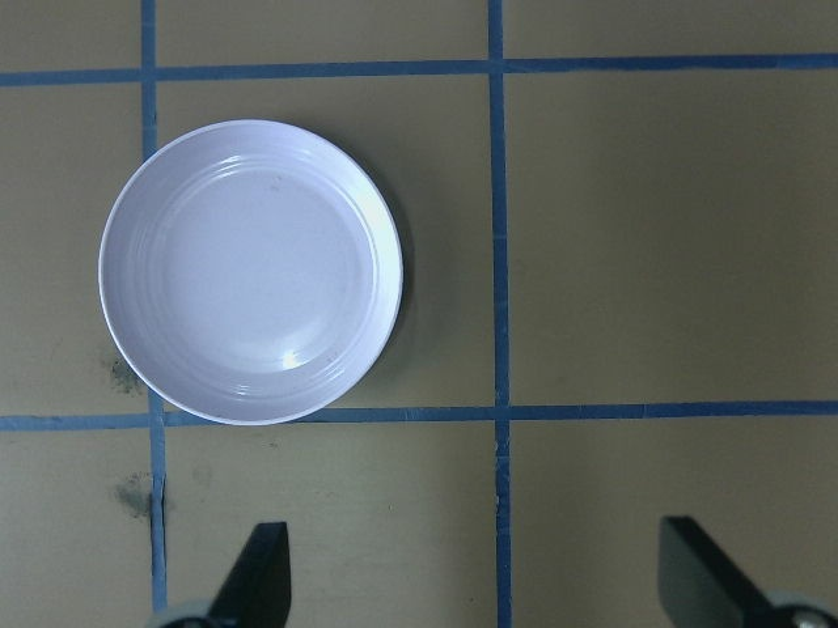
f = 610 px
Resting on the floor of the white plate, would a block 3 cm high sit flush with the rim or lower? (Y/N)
N.
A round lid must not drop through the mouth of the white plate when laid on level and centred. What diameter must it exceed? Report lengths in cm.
19
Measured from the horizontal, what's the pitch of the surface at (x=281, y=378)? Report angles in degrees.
19
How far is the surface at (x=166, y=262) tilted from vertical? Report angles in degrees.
76
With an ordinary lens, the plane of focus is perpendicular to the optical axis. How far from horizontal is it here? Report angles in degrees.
2
